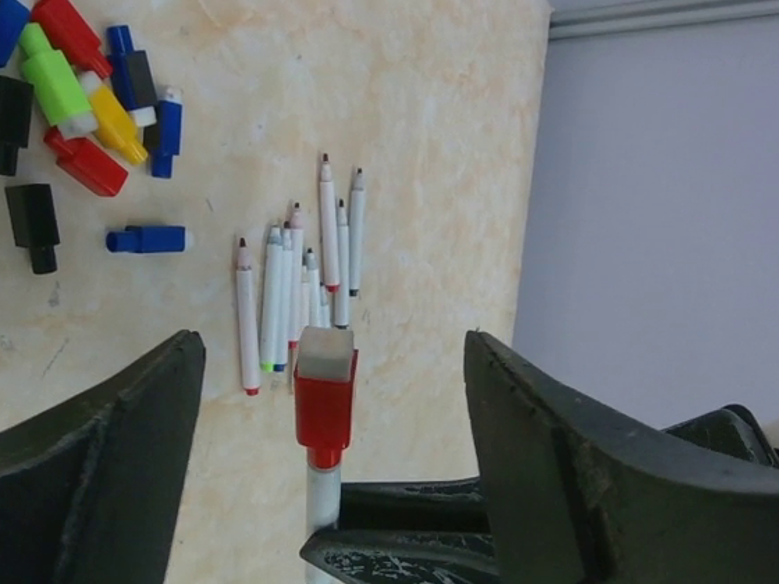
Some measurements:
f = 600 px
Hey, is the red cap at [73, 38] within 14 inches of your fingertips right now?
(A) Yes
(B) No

A

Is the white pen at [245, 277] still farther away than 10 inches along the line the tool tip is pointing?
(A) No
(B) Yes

A

